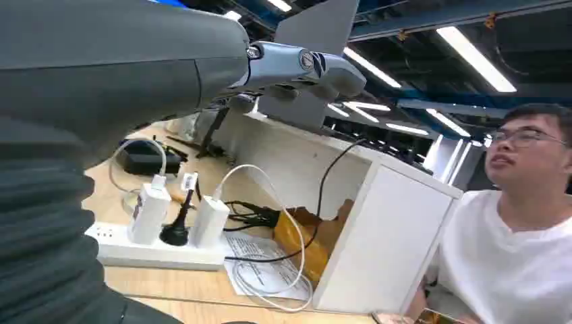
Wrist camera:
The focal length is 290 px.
The spot at (x=218, y=254) is at a depth of 446 mm.
